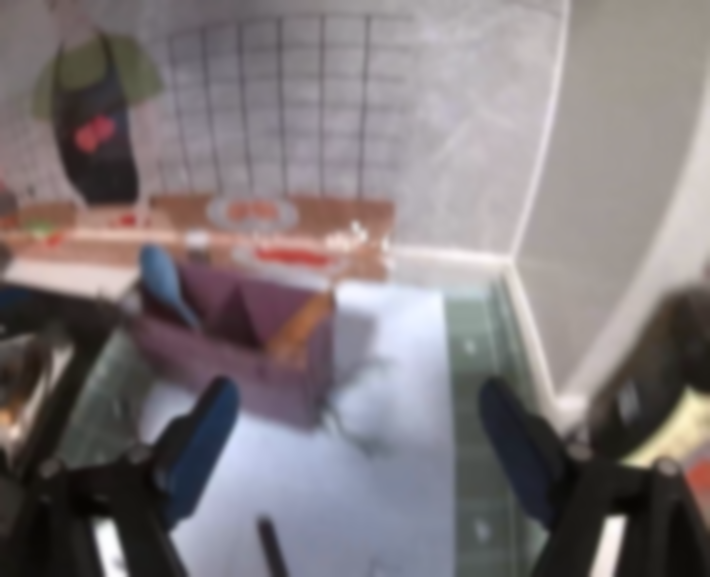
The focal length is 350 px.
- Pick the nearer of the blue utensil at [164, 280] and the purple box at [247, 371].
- the purple box
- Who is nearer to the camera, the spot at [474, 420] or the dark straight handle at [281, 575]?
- the dark straight handle at [281, 575]
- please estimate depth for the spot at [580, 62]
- 206 mm
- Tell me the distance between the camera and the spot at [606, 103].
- 181 mm
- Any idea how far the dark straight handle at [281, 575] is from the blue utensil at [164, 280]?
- 275 mm
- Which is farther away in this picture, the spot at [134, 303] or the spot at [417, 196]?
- the spot at [417, 196]
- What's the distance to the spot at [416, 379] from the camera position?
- 334 mm
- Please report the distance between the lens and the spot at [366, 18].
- 242 mm
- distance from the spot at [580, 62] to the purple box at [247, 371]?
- 371 mm
